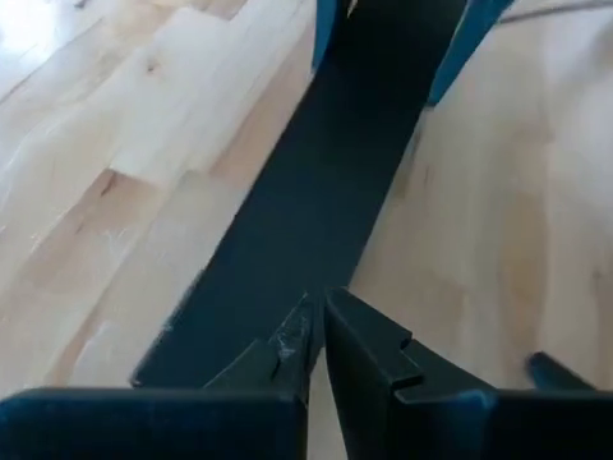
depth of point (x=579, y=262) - 26.9 cm
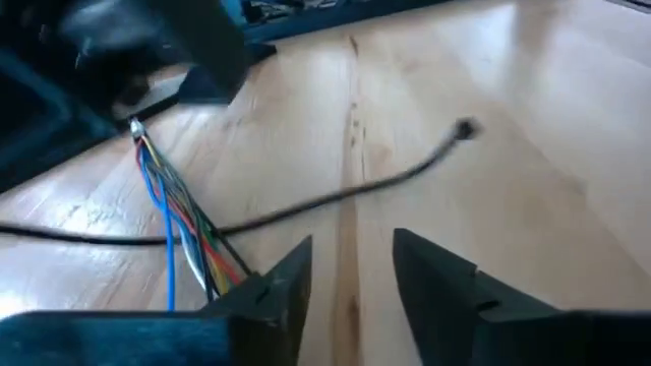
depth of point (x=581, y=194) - 13.0 cm
